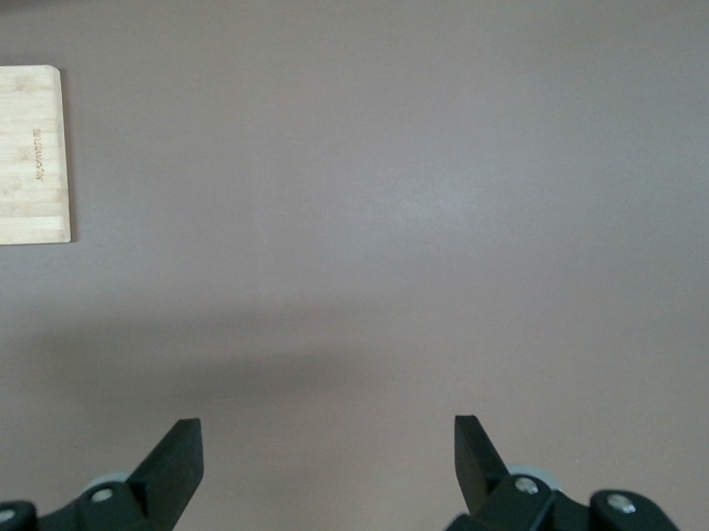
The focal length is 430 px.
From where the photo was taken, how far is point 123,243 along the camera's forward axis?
59.9 centimetres

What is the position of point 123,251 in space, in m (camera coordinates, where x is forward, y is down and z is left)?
(0.599, -0.022, 0.329)

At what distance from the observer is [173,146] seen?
1.937 ft

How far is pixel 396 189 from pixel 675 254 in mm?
396

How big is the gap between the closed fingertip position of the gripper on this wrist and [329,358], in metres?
0.444

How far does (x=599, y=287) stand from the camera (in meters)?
0.590

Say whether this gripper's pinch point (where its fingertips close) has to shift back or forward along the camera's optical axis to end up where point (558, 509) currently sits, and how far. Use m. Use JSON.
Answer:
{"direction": "back", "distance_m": 0.063}

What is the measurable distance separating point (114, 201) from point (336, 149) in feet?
1.045

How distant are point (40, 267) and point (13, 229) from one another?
2.37 inches

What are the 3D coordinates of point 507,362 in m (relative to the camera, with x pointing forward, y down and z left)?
(0.598, 0.133, -0.210)

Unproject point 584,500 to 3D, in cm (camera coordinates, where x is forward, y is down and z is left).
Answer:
(60.5, 33.3, -32.4)

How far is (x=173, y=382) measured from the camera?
0.608 metres

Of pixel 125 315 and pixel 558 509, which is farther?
pixel 125 315

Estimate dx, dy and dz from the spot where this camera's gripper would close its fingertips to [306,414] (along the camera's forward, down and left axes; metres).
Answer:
(0.443, 0.149, 0.061)

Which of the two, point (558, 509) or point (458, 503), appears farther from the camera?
point (458, 503)

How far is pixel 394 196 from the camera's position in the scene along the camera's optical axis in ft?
1.931

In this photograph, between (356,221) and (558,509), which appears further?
(356,221)

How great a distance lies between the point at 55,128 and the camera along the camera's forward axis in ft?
1.907

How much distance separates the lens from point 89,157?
1.945 feet

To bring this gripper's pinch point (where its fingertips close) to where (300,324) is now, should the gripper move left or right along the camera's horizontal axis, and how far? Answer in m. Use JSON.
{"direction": "left", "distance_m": 0.068}

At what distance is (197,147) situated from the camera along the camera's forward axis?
0.590 metres

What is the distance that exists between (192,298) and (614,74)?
65.5 cm

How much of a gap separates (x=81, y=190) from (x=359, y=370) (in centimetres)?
46.4

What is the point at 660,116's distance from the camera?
0.576 m

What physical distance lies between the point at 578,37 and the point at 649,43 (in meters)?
0.095
